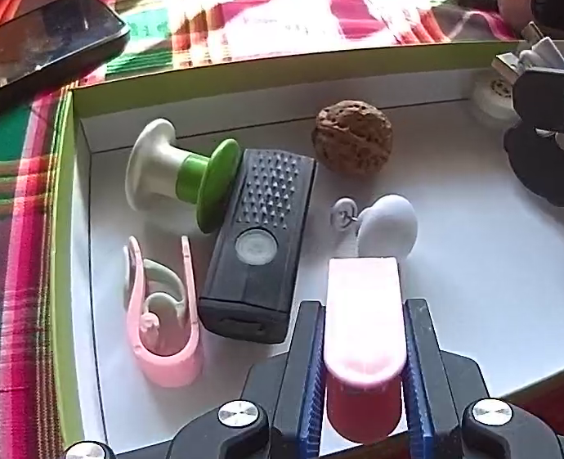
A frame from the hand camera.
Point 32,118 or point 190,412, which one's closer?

point 190,412

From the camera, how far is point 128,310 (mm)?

145

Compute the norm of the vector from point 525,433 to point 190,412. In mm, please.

102

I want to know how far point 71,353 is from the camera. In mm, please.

129

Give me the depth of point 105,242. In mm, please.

179

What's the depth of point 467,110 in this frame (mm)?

226

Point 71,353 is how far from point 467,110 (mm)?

200

